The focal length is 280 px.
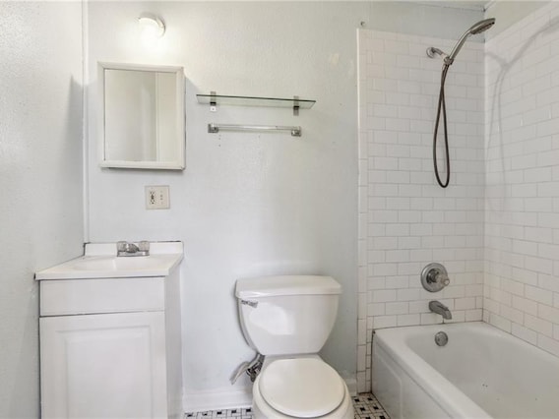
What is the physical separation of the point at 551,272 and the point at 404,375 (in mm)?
845

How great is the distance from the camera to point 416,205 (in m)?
1.60

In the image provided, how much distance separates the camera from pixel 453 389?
1.03 m

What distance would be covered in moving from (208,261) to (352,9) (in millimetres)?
1592

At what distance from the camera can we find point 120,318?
3.45ft

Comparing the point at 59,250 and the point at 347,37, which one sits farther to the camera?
the point at 347,37

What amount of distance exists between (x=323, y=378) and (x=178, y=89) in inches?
57.1

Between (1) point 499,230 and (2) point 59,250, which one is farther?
(1) point 499,230

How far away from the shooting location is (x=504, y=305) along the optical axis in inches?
60.4

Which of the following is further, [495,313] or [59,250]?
[495,313]

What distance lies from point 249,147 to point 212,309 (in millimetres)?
881

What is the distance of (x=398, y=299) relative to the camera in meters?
1.58

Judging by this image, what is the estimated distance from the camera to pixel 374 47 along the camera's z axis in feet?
5.09

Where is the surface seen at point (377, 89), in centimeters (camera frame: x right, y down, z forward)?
(55, -68, 156)

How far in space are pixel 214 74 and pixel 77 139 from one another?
2.44 feet

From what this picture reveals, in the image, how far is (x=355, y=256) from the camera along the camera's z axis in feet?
5.12

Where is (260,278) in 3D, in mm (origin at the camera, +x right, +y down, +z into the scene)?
(-99, 360, 1454)

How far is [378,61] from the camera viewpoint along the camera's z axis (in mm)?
1557

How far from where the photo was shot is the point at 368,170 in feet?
5.11

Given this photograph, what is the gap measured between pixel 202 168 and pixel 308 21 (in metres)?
0.99

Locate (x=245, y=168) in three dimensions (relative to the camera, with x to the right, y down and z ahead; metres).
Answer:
(-0.18, -0.22, 1.49)
